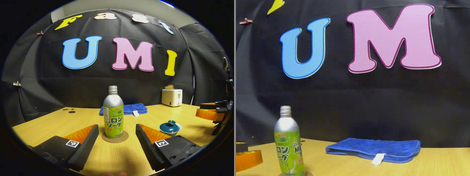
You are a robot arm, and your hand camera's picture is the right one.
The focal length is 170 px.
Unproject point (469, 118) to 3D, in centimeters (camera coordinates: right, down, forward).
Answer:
(43.7, 11.8, 48.5)

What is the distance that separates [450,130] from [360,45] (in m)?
0.556

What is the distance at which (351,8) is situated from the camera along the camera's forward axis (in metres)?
0.727

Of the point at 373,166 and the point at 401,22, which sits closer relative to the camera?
the point at 373,166

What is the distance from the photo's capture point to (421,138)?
0.577m

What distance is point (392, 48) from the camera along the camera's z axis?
24.59 inches

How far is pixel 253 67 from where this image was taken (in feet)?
3.598

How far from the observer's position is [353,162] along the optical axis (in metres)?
0.486

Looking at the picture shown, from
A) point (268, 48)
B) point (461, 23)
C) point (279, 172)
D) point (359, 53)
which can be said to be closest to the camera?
point (279, 172)

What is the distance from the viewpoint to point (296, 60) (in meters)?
0.865

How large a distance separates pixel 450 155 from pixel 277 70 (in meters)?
1.046

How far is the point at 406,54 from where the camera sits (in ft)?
1.957

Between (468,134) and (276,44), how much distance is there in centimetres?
120.4

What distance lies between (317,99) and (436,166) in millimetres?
635

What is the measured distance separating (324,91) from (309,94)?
4.01 inches

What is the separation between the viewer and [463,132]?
496 millimetres

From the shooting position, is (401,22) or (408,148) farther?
(401,22)

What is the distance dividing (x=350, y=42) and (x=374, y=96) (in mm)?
307

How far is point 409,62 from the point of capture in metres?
0.591

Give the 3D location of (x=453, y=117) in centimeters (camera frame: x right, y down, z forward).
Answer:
(37.8, 11.8, 51.7)

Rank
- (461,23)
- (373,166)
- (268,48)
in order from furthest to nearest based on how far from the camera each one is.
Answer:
(268,48), (461,23), (373,166)

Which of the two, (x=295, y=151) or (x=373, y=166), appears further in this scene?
(x=373, y=166)

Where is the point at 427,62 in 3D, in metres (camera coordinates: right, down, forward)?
(0.272, -0.118, 0.558)
